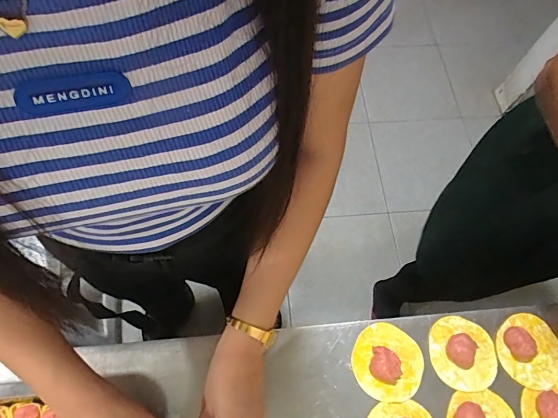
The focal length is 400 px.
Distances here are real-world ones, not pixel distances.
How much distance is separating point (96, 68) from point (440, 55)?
1.827 m

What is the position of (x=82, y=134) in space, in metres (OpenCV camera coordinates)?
(-0.094, -0.036, 0.190)

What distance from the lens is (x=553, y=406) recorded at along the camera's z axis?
1.486 ft

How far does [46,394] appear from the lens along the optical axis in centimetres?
33.9

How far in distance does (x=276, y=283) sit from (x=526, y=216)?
1.594 ft

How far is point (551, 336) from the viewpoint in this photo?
0.492 meters

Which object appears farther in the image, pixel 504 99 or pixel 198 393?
pixel 504 99

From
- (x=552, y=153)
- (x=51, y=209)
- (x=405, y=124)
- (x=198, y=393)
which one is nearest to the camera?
(x=51, y=209)

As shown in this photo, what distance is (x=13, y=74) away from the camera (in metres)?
0.171

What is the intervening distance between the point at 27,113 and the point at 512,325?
558 mm

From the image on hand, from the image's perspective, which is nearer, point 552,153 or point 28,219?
point 28,219

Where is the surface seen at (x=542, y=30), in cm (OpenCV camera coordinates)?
(101.9, -69.3, 152.9)

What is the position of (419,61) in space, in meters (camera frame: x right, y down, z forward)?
(0.607, -0.640, 1.714)

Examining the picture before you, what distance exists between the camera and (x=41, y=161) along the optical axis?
0.192 metres

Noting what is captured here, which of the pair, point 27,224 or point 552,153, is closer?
point 27,224

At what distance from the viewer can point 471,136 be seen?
1764 mm

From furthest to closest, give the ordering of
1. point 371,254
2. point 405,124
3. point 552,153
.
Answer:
point 405,124
point 371,254
point 552,153

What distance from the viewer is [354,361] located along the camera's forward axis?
470 millimetres

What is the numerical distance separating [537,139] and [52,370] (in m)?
0.682

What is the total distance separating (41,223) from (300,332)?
33.9 cm

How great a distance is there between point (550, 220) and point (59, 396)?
0.678 metres

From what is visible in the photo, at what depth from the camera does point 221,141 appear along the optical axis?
0.680 ft

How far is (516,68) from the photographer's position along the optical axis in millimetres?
1559
